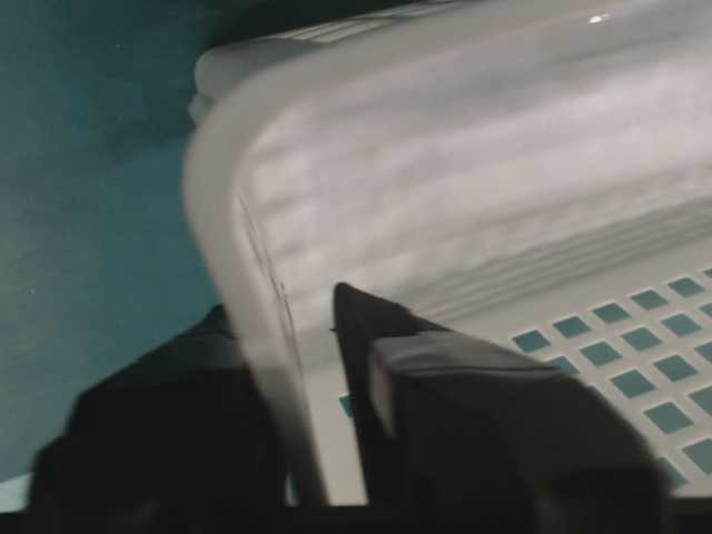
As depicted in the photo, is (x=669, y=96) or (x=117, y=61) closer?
(x=117, y=61)

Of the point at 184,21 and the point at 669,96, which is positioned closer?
the point at 184,21

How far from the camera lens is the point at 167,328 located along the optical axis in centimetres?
21.1

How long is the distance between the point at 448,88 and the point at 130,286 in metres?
0.11

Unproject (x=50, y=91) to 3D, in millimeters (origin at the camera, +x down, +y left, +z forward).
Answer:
(-42, 72, 172)

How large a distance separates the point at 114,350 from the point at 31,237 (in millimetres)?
42

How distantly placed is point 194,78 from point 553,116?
0.11m

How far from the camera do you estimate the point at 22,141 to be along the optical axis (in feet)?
0.57

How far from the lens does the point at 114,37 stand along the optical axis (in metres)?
0.17

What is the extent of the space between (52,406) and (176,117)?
0.10 meters

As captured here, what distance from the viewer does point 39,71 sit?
169 millimetres

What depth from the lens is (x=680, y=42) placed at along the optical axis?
225mm

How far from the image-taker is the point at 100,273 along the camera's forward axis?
199mm

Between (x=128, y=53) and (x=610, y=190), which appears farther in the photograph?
(x=610, y=190)

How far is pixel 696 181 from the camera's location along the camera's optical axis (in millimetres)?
258

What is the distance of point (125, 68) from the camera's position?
0.18m

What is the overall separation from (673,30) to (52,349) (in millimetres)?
213

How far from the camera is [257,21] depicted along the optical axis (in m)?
0.18

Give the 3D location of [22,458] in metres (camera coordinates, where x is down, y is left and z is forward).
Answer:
(0.059, 0.097, 0.213)

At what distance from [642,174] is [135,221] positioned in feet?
0.56

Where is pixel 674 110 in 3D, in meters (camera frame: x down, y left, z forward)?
(-0.051, -0.111, 0.237)
